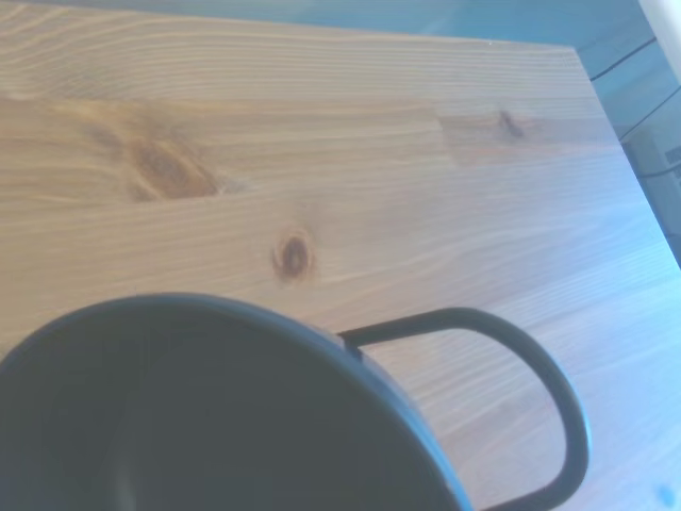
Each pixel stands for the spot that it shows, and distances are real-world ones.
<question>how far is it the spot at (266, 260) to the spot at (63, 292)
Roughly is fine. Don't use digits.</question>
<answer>eight centimetres</answer>
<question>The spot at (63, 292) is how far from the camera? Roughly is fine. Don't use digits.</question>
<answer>twenty-two centimetres</answer>
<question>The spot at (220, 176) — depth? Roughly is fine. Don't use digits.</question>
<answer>twenty-seven centimetres</answer>
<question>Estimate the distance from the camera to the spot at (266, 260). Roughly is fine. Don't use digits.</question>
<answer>twenty-seven centimetres</answer>
